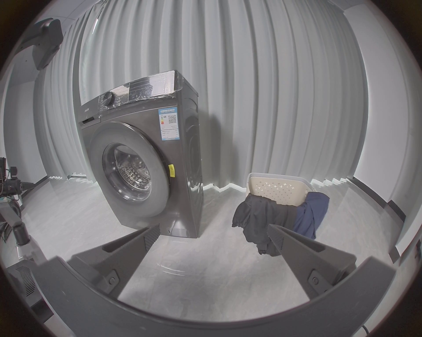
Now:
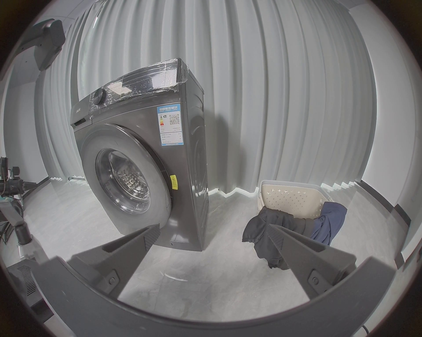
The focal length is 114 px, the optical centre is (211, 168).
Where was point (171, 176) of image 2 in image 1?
[169, 165]
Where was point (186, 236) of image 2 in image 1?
[182, 223]
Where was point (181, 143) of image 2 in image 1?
[178, 138]
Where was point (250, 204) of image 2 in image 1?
[241, 197]
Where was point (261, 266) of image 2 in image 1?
[251, 252]
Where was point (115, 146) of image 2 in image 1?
[122, 141]
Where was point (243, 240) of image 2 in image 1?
[233, 225]
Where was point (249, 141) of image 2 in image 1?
[241, 138]
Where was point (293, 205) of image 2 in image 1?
[280, 196]
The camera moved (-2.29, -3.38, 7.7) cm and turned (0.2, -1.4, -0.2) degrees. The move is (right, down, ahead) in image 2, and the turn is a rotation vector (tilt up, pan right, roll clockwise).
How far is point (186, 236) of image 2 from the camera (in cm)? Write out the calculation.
In image 1: (182, 223)
Lens distortion: too large to triangulate
Estimated depth ≈ 49.0 cm
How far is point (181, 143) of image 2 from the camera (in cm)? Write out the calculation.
In image 1: (178, 138)
Lens distortion: small
With the camera's turn undone = (178, 138) rotated by (-0.2, 1.4, 0.2) degrees = (181, 139)
Parallax in y = 139 − 143 = -4 px, too small to triangulate
Estimated depth ≈ 30.6 cm
